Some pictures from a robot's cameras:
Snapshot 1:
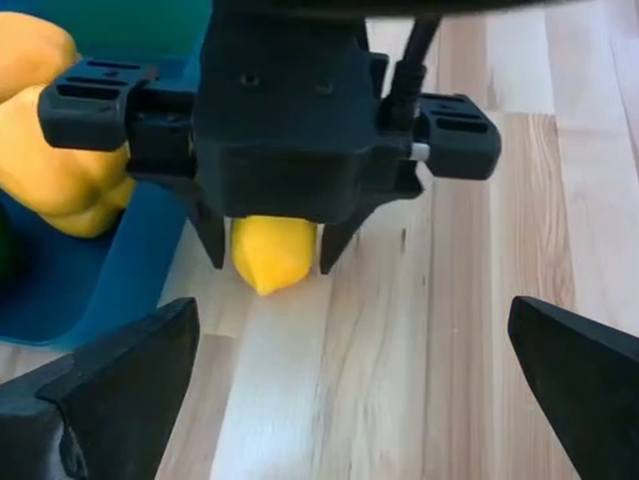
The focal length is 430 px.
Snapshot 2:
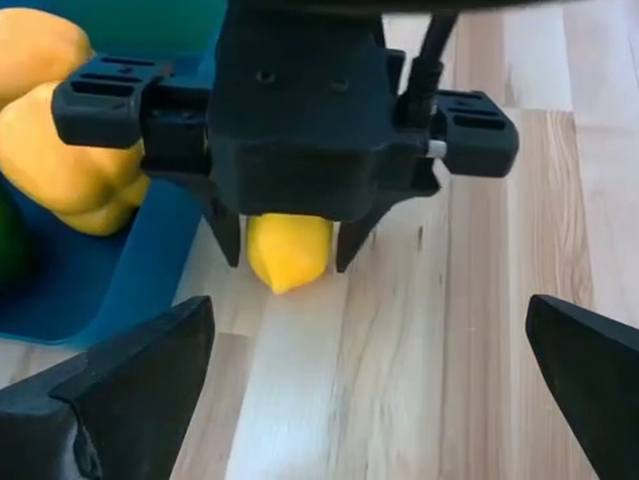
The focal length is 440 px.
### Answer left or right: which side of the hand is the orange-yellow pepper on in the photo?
left

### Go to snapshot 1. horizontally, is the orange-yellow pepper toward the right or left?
left

